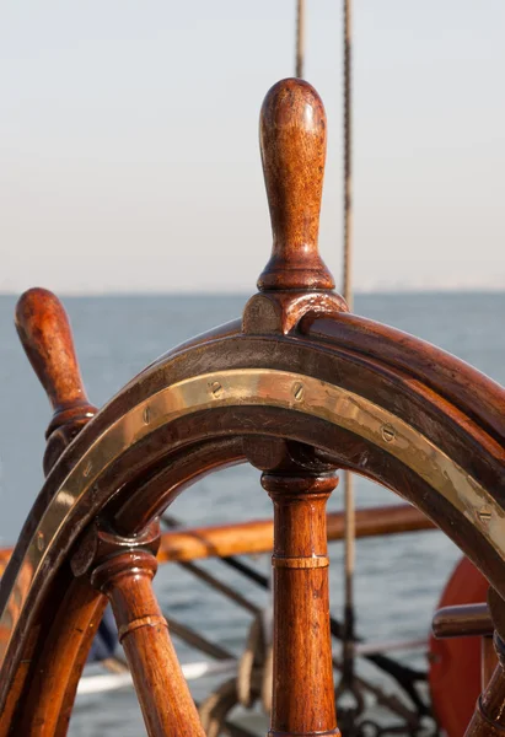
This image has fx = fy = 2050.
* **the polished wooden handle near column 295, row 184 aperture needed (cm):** 4
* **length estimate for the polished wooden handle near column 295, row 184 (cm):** 16
